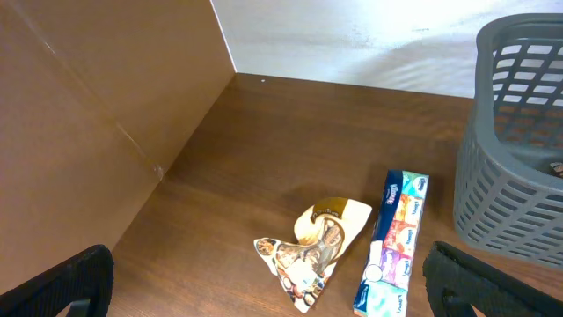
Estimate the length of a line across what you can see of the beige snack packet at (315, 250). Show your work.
Real size ≈ 19.9 cm
Opposite edges: (278, 277), (370, 212)
Apparent size = √((370 - 278)² + (277 - 212)²) = 113 px
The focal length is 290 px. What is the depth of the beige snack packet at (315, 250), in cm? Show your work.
Depth = focal length · real size / apparent size = 290 · 19.9 / 113 = 51.1 cm
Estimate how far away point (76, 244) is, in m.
0.536
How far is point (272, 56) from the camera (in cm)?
82.8
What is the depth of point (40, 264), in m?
0.485
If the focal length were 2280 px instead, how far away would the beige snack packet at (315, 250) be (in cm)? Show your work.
Depth = focal length · real size / apparent size = 2280 · 19.9 / 113 = 401.5 cm
